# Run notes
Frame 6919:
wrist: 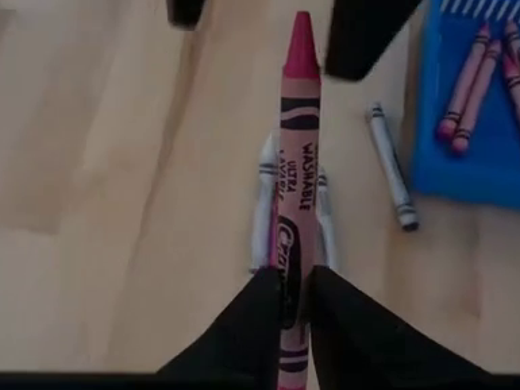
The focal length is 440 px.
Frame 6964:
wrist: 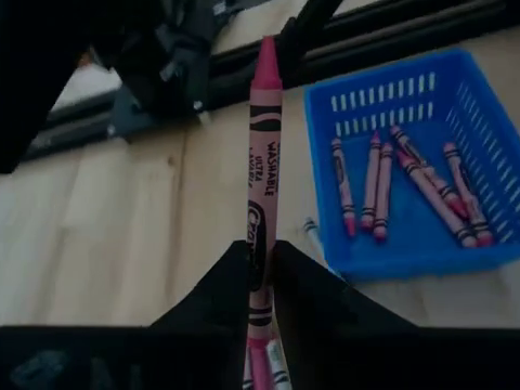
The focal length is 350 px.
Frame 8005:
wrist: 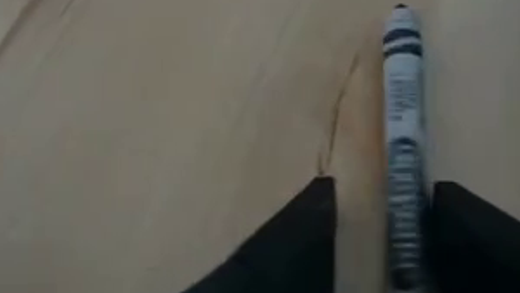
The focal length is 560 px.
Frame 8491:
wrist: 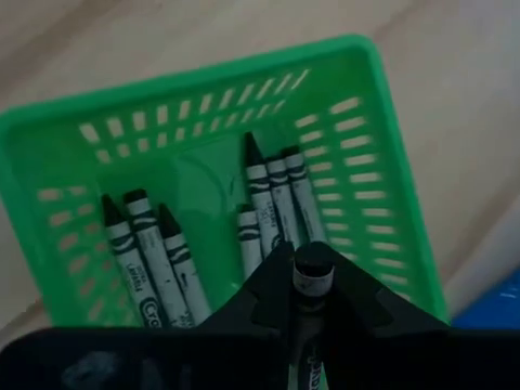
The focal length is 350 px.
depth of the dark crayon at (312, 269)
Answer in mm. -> I'd estimate 82 millimeters.
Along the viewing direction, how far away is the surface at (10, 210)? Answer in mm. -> About 80 millimeters.
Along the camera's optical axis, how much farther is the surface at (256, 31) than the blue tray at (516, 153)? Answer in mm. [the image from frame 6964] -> By about 241 millimeters.
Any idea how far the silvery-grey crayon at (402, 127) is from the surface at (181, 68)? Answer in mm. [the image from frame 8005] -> About 49 millimeters.
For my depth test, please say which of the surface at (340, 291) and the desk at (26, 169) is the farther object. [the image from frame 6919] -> I think the desk at (26, 169).
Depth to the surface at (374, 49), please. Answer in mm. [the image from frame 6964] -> The depth is 345 millimeters.
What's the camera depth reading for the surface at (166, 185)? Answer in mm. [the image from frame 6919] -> That's 249 millimeters.
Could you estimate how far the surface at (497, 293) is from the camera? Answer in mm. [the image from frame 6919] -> 224 millimeters from the camera.
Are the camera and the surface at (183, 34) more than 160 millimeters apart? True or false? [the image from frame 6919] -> True
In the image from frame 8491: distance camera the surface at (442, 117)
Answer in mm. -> Depth: 197 millimeters.
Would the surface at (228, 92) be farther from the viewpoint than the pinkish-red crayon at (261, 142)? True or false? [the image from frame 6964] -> True
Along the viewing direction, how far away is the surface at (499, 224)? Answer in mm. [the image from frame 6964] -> Around 225 millimeters.
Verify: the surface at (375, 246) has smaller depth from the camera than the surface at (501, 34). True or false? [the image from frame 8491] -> True
